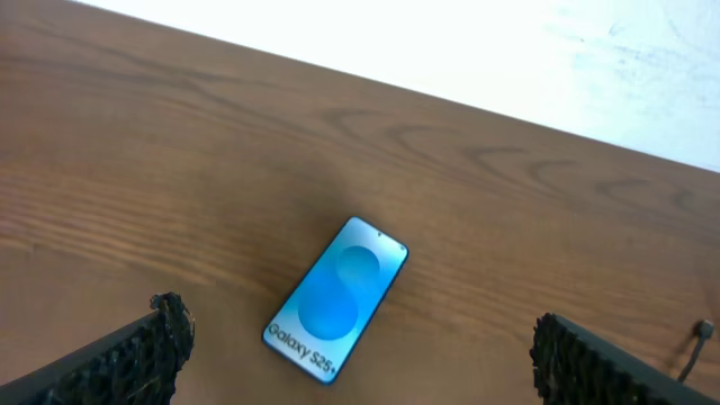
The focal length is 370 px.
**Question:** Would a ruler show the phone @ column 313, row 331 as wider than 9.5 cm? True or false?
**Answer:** false

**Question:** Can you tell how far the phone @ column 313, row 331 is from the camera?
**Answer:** approx. 32.0 cm

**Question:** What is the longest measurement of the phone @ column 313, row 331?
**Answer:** approx. 15.2 cm

